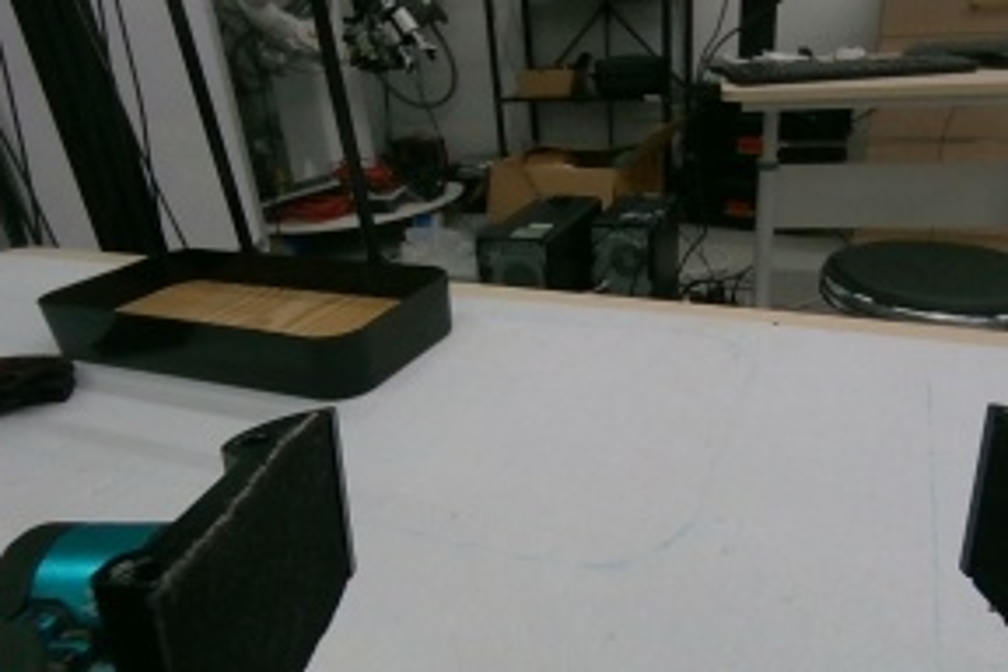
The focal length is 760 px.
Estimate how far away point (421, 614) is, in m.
0.213
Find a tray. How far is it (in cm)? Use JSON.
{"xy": [218, 334], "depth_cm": 33.7}
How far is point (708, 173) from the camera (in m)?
2.773
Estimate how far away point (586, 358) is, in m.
0.356
